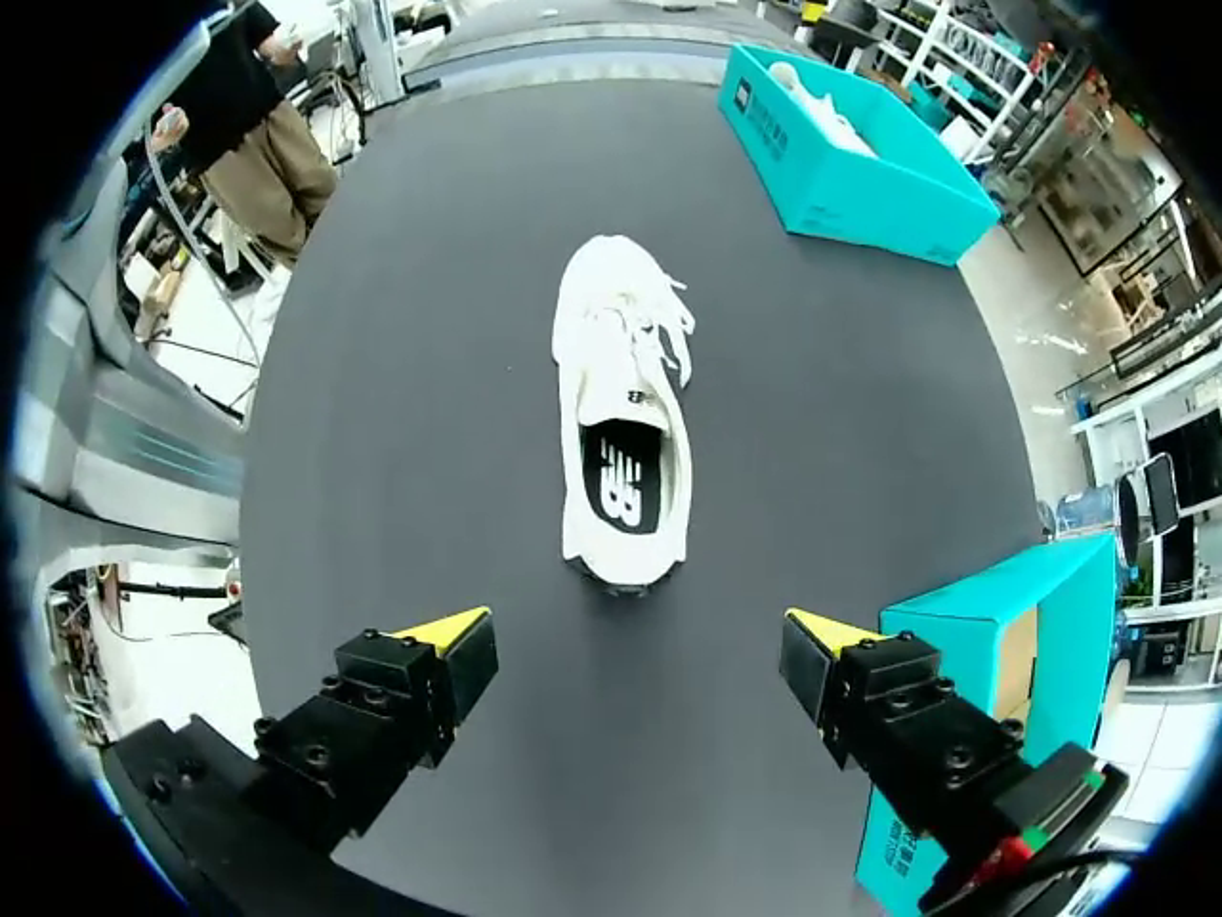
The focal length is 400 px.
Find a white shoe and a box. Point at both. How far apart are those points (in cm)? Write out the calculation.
White shoe: pixel (625, 447), depth: about 28.5 cm
Box: pixel (909, 199), depth: about 30.4 cm
Gap across the image: about 43.5 cm
Depth gap = 30.4 - 28.5 = 1.9 cm
Total distance = sqrt(gap across the image^2 + depth gap^2) = sqrt(43.5^2 + 1.9^2) = 43.5 cm
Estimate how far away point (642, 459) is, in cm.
28.7
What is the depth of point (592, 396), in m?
0.232
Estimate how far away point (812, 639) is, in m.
0.089
